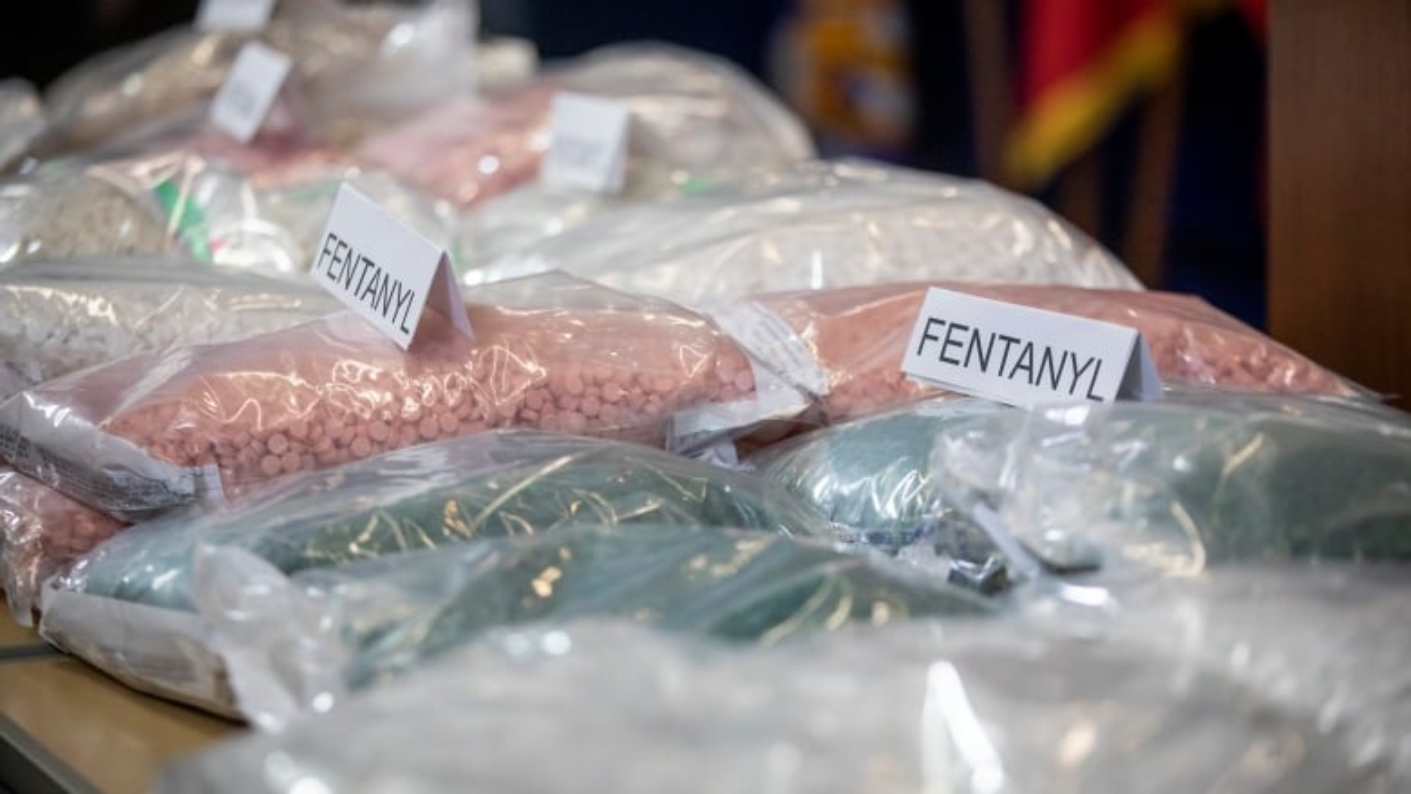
estimated depth of the spot at x=863, y=237 (centimetres)	115.9
the white label card at x=1026, y=353 distance from the clear plastic bag at x=536, y=588 (centimetres)	24.0
range to the white label card at x=1026, y=353 (centimetres)	96.0
direct distance the spot at x=549, y=337–the spot at x=1373, y=58 (centimetres)	36.1
depth of the clear plastic bag at x=536, y=588 (centimetres)	80.3
